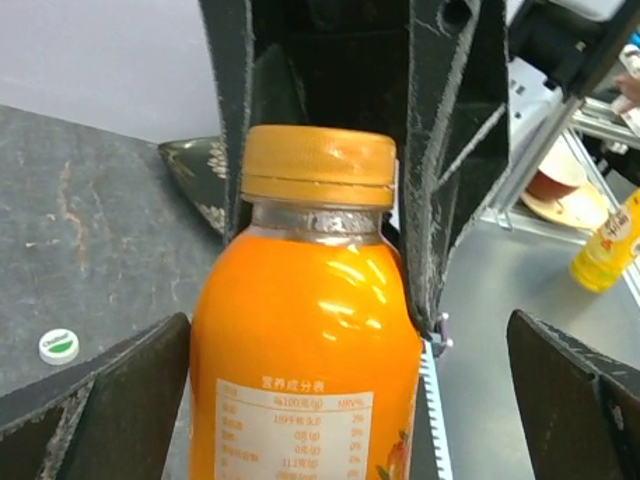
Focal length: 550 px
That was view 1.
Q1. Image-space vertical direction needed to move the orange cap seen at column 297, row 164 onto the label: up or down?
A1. down

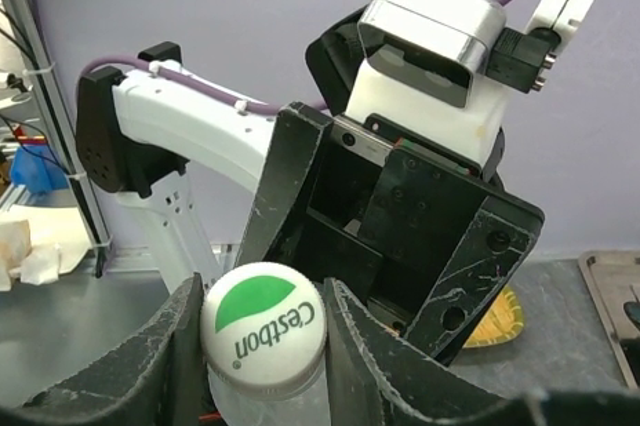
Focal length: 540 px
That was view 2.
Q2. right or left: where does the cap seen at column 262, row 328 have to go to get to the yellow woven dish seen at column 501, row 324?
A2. right

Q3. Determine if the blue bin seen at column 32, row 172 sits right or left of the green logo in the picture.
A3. left

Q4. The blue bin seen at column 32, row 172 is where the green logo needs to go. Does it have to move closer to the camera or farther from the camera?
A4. farther

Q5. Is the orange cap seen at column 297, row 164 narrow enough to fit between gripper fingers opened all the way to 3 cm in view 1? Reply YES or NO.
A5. YES

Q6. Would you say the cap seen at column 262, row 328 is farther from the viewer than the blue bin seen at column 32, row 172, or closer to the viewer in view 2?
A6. closer

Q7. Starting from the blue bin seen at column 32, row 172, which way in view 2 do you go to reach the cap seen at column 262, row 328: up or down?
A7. down

